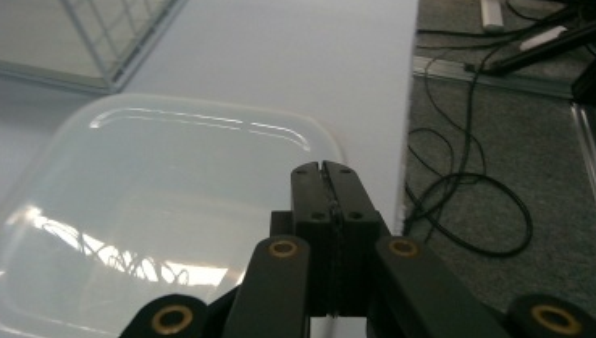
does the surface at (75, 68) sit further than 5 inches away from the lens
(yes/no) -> yes
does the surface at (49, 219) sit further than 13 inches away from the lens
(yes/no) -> no
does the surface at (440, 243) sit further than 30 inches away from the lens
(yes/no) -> yes
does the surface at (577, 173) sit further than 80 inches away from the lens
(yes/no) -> no
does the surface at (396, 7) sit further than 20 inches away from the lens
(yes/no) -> no
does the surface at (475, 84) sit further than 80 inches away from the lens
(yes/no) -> no
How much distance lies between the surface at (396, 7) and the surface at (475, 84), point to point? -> My estimate is 41.4 inches.
